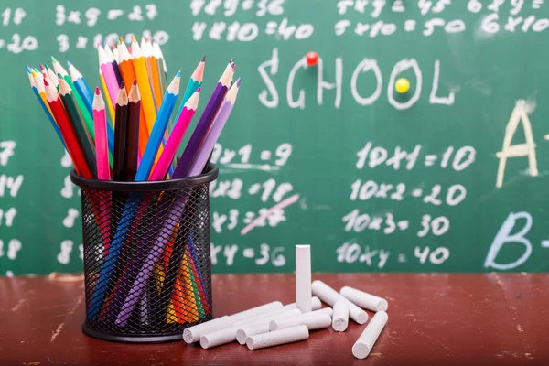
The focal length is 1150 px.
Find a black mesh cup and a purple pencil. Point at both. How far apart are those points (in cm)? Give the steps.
Black mesh cup: pixel (145, 257), depth ≈ 71.7 cm
Purple pencil: pixel (177, 209), depth ≈ 72.1 cm
Gap across the image ≈ 3.6 cm
Depth gap = 72.1 - 71.7 = 0.4 cm
Straight-line distance = √(gap across the image² + depth gap²) = √(3.6² + 0.4²) = 3.6 cm
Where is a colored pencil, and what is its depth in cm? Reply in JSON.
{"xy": [204, 123], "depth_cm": 71.0}
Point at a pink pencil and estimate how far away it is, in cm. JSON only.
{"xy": [102, 161], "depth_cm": 71.1}
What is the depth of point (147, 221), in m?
0.717
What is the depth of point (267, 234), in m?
0.912
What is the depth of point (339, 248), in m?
0.913
